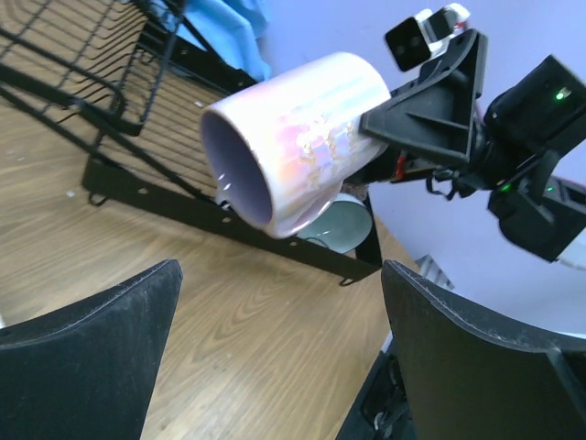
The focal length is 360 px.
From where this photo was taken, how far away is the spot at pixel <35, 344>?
It's roughly 6.8 centimeters from the lens.
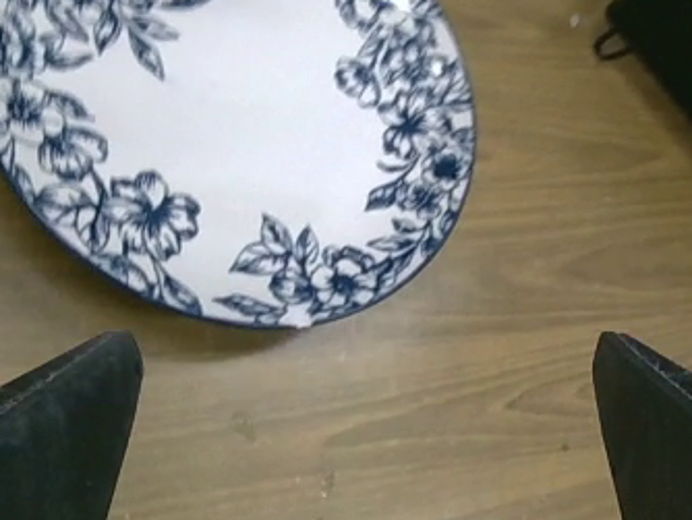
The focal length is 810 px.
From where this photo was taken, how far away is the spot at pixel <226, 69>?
It's roughly 34.5 centimeters from the lens.
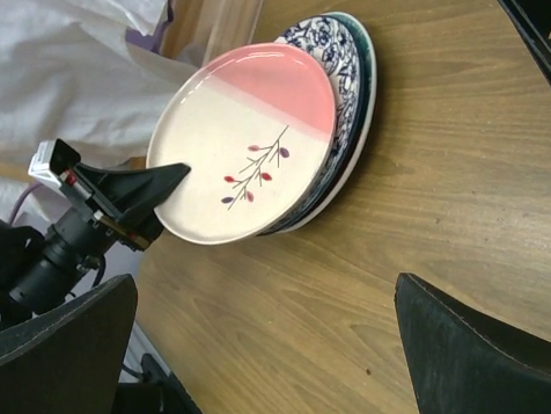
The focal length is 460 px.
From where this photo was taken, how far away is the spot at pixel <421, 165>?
It's roughly 33.8 centimeters from the lens.
